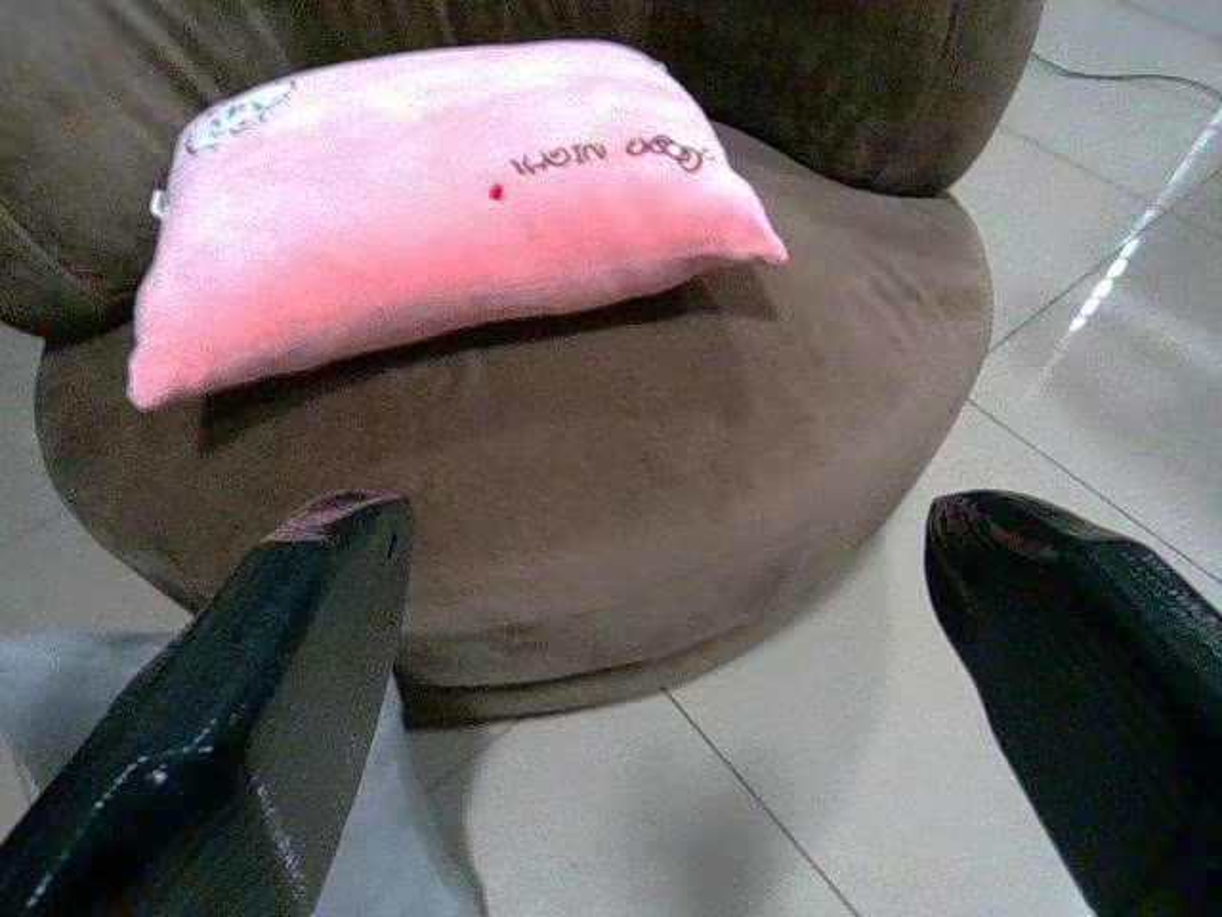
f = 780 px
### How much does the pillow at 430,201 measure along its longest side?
The estimated length of the pillow at 430,201 is 35.3 cm.

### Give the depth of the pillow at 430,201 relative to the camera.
The pillow at 430,201 lies at roughly 45.1 cm from the camera.

